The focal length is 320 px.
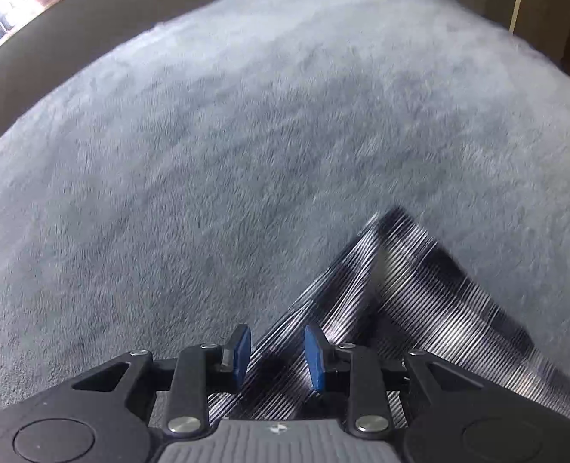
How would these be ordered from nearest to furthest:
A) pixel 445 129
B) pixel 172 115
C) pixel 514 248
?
1. pixel 514 248
2. pixel 445 129
3. pixel 172 115

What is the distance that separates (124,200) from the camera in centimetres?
23.6

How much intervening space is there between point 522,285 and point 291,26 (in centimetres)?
37.7

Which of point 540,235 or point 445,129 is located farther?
point 445,129

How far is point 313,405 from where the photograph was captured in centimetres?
13.0

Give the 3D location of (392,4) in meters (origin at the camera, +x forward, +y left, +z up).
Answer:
(0.379, -0.163, 0.348)

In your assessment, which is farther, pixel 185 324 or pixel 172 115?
pixel 172 115

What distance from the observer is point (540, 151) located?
0.21m

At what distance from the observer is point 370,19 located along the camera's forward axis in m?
0.35

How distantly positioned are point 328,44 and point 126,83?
0.26 metres

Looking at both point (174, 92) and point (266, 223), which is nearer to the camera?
point (266, 223)

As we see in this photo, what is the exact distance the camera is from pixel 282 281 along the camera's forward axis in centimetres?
18.1

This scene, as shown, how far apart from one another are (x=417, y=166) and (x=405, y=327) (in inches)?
4.55

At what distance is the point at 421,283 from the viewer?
0.548ft

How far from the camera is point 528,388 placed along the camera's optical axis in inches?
4.88

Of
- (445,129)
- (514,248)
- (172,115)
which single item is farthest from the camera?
(172,115)

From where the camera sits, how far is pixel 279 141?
0.783 feet

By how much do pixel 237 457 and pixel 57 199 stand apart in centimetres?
31.2

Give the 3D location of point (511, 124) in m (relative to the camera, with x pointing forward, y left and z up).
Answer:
(0.226, -0.204, 0.101)

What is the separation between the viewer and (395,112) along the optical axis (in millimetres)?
242

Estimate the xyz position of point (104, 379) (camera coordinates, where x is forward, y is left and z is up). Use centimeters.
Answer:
(7.0, 4.9, -3.9)

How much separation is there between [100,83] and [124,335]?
0.39 meters

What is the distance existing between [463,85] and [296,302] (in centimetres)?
26.5
